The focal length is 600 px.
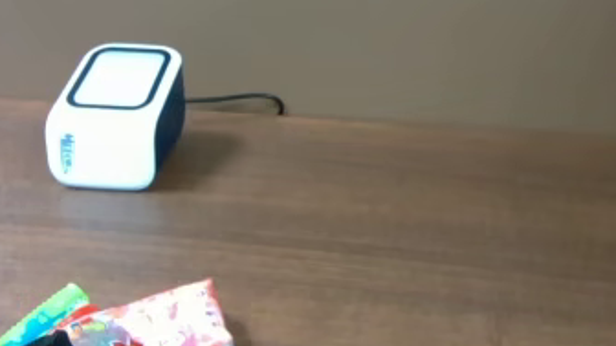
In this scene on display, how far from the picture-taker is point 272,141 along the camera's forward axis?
58.0 cm

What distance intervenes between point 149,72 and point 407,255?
10.70 inches

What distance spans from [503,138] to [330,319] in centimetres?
31.4

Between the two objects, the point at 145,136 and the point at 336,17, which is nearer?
the point at 145,136

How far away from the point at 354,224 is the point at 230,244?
0.094 meters

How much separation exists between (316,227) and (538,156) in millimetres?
242

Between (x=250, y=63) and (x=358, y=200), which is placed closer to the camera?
(x=358, y=200)

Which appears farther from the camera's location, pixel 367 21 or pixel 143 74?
pixel 367 21

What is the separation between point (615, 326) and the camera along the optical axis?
1.159ft

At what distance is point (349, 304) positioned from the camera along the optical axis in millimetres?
377

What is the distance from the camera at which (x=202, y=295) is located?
341 millimetres

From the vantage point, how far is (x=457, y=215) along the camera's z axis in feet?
1.527

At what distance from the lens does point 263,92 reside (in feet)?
2.078

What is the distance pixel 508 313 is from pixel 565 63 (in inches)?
12.30

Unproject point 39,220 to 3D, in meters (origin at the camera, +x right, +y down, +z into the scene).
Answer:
(-0.199, 0.035, 0.465)

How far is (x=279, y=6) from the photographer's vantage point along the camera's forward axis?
586mm

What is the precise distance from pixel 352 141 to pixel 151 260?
23.8 centimetres

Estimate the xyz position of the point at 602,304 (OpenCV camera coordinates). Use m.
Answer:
(0.190, 0.085, 0.370)

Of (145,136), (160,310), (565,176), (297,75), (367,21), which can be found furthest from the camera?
(297,75)

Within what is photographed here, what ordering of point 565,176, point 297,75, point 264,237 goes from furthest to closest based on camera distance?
point 297,75 > point 565,176 > point 264,237

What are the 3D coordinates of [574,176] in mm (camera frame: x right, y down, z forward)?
(242, 4, 519)

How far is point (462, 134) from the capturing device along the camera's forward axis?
59.7 centimetres

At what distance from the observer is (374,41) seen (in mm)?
588
